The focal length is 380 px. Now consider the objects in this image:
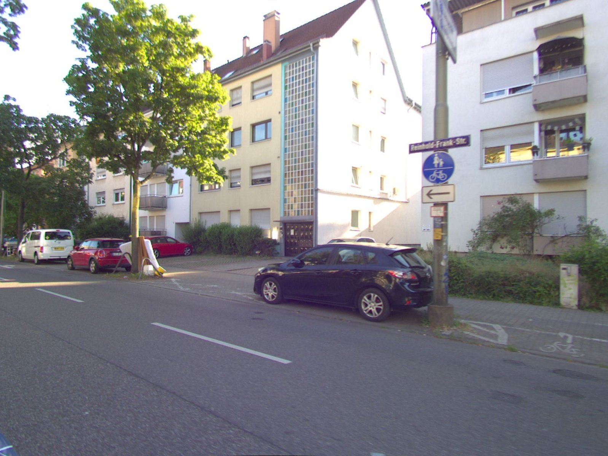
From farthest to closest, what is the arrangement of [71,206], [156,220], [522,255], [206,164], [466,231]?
1. [156,220]
2. [71,206]
3. [466,231]
4. [522,255]
5. [206,164]

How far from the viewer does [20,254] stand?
67.3 ft

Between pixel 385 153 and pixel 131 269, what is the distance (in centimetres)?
2049

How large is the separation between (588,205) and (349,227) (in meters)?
12.0

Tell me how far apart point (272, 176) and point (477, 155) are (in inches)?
448

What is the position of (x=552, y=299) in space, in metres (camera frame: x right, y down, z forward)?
(5.65, 1.59, 9.16)

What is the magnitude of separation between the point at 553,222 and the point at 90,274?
18.4m

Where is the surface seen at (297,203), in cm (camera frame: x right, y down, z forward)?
(-42, -143, 2235)

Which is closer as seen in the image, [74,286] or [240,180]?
[74,286]

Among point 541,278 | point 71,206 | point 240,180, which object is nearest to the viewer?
point 541,278

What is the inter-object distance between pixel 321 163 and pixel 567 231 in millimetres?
11662

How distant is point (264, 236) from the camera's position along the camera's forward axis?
23700 mm

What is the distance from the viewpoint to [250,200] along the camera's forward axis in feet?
80.5

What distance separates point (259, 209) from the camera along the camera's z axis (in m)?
24.1

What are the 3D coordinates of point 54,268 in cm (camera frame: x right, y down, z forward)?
(-1184, 188, 1710)

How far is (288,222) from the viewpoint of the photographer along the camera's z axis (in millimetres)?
22600

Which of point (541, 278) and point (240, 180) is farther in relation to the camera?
point (240, 180)

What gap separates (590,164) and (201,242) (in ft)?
69.2

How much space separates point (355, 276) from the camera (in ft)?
25.3

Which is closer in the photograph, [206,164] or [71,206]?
[206,164]

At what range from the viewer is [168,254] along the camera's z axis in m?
23.9

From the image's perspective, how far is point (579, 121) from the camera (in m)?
15.4

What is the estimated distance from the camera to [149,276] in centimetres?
1357
